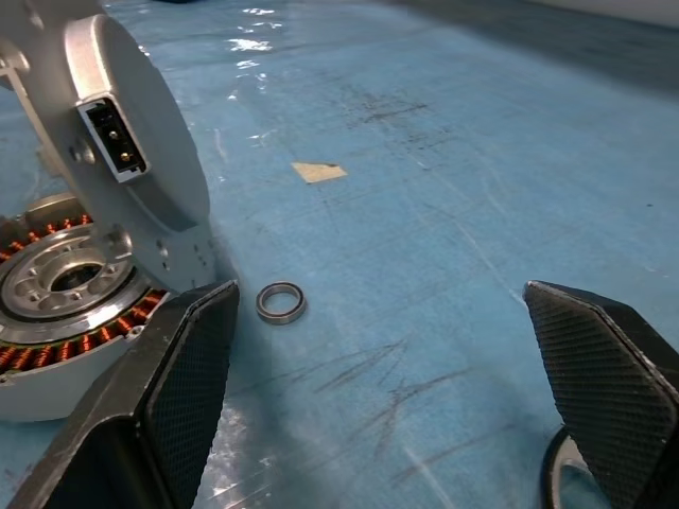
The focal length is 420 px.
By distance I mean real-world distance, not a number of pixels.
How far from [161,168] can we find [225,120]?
0.204 m

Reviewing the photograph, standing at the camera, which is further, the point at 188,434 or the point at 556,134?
the point at 556,134

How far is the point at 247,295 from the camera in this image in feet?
0.583

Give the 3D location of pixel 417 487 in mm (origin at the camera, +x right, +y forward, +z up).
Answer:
(24, 122, -68)

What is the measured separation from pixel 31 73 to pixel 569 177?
0.819 ft

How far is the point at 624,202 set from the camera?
0.221m

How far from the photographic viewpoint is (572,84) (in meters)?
0.346

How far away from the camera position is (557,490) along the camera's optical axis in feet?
0.383

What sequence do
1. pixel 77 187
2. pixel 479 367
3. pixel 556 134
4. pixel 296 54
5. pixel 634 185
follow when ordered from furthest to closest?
pixel 296 54 > pixel 556 134 > pixel 634 185 > pixel 479 367 > pixel 77 187

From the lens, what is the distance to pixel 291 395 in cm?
14.5

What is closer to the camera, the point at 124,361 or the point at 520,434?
the point at 124,361

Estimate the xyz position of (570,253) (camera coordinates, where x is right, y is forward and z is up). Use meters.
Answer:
(0.109, 0.192, 0.001)

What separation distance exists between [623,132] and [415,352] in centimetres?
23.7

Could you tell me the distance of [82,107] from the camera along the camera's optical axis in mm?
103

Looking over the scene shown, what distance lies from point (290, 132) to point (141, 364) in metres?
0.248

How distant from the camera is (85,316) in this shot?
5.36 inches

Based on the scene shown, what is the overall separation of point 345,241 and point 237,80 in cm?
24.5

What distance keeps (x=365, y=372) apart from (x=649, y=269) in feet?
0.454

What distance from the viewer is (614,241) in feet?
0.650

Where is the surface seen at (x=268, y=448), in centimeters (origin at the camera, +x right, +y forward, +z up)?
(-2.1, 13.3, -6.1)

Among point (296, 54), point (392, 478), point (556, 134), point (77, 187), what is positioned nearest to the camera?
point (77, 187)

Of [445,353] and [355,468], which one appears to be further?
[445,353]

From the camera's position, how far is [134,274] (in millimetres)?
147
